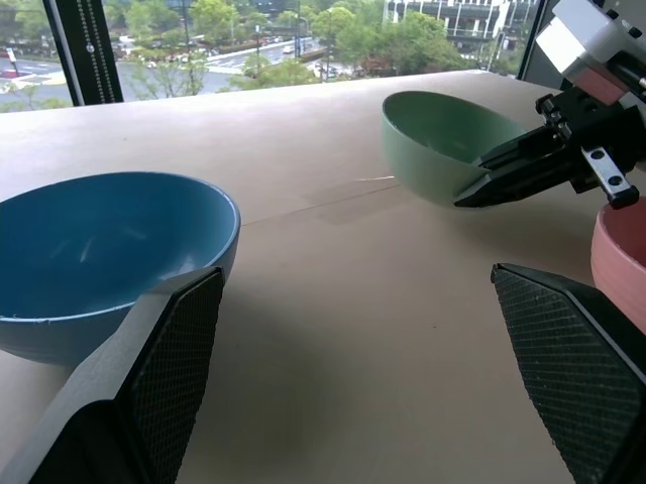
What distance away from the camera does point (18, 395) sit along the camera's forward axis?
180mm

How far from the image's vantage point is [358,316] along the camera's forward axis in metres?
0.233

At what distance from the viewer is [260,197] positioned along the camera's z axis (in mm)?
356

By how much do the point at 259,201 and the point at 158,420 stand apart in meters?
0.291

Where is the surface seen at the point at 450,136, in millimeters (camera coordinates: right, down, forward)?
(120, -102, 377)

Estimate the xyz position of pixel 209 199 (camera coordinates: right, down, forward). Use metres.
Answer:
(-0.066, -0.026, 0.233)

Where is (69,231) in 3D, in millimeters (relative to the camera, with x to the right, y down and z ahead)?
(-155, -8, 242)

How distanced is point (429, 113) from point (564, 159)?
0.506 feet

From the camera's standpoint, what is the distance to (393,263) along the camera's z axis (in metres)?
0.277

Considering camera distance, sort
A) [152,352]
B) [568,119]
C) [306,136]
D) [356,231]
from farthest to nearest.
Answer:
1. [306,136]
2. [356,231]
3. [568,119]
4. [152,352]

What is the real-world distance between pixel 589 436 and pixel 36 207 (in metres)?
0.274

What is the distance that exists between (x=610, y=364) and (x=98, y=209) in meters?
0.267

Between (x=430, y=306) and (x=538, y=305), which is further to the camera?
(x=430, y=306)

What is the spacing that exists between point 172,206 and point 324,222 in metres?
0.120

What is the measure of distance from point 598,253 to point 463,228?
0.372ft

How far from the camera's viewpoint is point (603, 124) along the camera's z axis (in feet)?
0.739

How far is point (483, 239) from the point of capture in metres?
0.300

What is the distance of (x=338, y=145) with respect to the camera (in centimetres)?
47.2

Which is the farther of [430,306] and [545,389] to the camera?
[430,306]

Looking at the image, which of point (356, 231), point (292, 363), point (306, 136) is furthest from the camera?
point (306, 136)

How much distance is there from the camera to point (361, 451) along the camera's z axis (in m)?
0.166

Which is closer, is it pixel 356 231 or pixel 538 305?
pixel 538 305

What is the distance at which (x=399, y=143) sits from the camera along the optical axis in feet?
0.977
